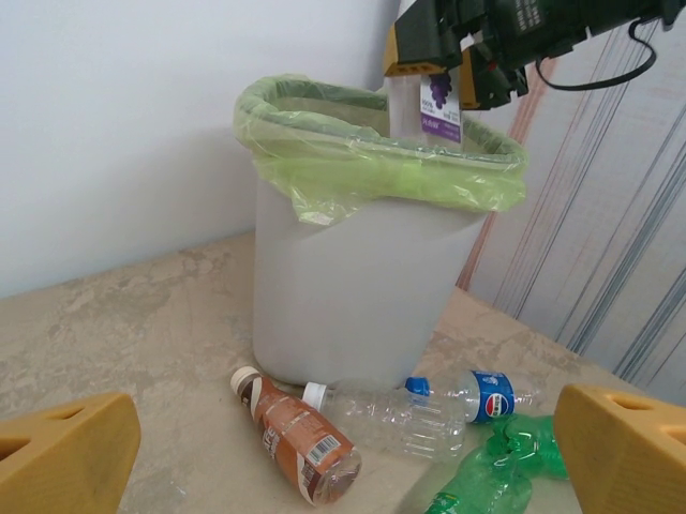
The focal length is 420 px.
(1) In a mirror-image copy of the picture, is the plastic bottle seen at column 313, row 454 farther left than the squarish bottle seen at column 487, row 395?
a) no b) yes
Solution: a)
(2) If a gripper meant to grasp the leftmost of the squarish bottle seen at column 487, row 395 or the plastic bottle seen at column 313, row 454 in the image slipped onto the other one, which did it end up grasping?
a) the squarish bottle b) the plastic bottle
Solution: a)
